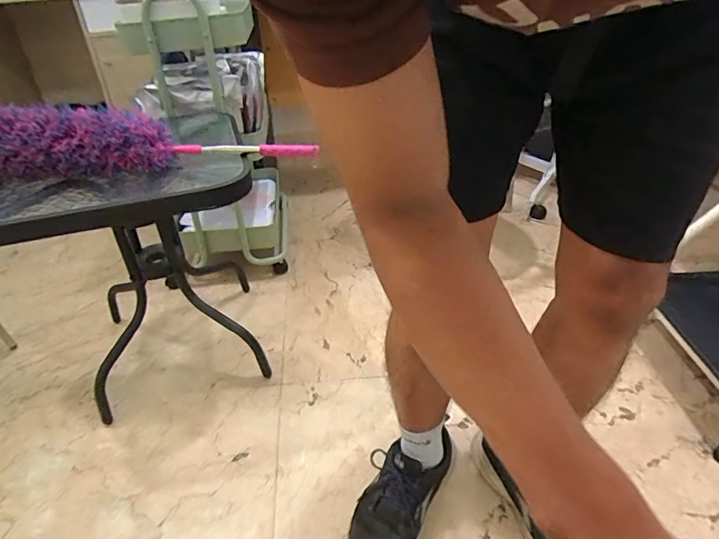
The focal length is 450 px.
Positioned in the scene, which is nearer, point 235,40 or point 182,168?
point 182,168

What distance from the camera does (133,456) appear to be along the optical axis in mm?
859

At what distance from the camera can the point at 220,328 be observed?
115.0 cm

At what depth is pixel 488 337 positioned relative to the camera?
11.21 inches

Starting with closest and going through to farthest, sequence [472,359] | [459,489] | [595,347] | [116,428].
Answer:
1. [472,359]
2. [595,347]
3. [459,489]
4. [116,428]

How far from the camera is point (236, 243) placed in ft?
4.462

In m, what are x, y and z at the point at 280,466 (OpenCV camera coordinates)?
(-0.149, 0.370, 0.837)

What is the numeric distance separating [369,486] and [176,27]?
41.14 inches

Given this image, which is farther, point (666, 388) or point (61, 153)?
point (666, 388)

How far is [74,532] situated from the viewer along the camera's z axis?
0.742 metres

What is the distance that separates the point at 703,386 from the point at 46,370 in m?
1.451

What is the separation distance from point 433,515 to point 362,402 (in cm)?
25.5

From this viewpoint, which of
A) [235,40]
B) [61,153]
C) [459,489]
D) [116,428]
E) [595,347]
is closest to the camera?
[595,347]

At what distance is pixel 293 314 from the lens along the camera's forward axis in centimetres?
120.0

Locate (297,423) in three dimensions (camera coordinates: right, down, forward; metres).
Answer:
(-0.129, 0.316, 0.914)

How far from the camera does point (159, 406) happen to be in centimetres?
95.8

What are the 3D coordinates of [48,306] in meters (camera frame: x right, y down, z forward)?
(-0.908, 0.109, 1.252)

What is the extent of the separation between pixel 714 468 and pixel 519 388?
0.825 m

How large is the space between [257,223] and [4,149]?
2.218 feet

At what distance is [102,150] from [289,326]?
0.611 m

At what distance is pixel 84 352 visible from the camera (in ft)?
3.569

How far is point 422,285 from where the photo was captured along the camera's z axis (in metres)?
0.286

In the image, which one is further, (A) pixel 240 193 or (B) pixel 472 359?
(A) pixel 240 193
